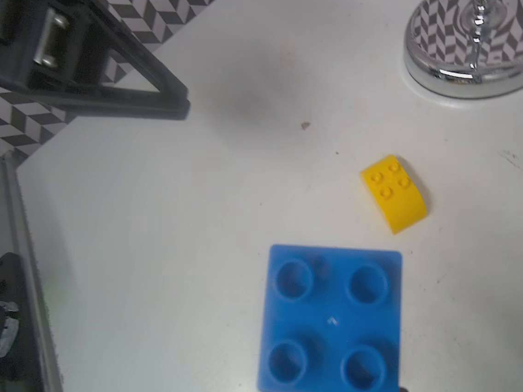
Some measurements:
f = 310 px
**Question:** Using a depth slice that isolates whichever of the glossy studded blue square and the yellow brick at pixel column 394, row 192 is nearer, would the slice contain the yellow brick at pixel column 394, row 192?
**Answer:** no

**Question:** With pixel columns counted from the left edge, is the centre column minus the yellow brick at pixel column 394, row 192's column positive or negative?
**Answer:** negative

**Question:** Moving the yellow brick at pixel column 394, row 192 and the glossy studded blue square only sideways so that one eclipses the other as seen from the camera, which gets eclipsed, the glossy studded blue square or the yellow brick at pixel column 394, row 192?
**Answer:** the yellow brick

